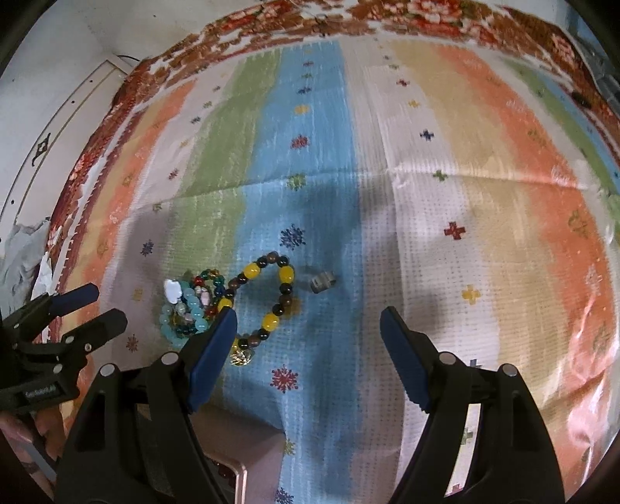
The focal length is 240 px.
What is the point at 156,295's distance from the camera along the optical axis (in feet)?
0.730

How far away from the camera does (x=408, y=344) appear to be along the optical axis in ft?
0.280

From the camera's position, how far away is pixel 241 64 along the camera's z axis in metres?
0.396

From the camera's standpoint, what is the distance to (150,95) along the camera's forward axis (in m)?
0.507

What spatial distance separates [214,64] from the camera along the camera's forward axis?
45.1 cm

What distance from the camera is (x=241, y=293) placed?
7.94 inches

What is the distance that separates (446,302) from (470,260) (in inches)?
1.68

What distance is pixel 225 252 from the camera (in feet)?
0.725

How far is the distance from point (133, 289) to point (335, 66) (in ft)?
1.469

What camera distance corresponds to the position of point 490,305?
145 mm

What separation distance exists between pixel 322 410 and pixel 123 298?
0.880ft

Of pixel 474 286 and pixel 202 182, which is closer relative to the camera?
pixel 474 286

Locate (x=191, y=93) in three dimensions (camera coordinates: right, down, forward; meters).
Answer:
(-0.268, -0.357, 0.400)

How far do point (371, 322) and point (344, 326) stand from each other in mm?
21

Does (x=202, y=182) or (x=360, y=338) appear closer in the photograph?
(x=360, y=338)

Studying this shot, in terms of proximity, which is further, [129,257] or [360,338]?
[129,257]

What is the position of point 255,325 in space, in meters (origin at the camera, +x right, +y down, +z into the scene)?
(-0.045, 0.062, 0.188)
